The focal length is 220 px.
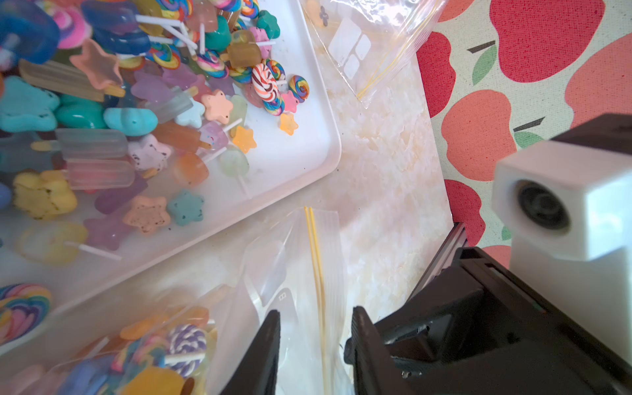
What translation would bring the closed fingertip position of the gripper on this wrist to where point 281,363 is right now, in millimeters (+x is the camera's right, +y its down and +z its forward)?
(-24, 75, 78)

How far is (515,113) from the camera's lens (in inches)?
17.38

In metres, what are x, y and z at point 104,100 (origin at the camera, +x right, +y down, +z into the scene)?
(-0.112, -0.047, 0.119)

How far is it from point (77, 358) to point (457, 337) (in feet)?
0.665

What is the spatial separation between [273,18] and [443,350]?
0.275 m

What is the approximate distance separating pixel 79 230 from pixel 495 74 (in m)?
0.644

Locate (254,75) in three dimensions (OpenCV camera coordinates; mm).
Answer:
(-46, -89, 178)

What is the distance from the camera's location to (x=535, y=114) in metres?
0.423

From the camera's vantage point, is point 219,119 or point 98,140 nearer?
point 98,140

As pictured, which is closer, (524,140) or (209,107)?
(209,107)

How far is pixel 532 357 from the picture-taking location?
0.088 meters

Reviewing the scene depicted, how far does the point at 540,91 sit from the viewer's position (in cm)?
41.0

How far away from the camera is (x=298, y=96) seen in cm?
23.0

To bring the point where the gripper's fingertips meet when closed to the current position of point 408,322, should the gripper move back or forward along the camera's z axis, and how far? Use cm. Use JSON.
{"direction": "forward", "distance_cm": 2.0}

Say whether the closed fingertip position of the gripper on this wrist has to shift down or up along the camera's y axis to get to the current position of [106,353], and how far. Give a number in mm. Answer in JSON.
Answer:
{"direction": "down", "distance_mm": 25}

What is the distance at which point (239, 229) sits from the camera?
18.6cm

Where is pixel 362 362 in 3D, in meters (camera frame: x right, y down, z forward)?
(0.017, 0.054, 0.076)

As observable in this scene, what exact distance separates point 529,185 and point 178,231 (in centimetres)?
18.9

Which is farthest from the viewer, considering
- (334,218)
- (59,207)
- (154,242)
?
(334,218)

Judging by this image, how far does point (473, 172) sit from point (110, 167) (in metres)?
0.637

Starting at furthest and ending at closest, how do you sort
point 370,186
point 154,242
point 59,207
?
point 370,186, point 154,242, point 59,207

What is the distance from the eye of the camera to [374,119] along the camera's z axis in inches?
13.36

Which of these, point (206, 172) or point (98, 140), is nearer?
point (98, 140)

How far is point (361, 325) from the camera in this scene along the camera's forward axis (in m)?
0.082

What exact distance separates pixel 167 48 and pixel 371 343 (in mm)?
186

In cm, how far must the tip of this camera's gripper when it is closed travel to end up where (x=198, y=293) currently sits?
10.8

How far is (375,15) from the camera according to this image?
0.292 metres
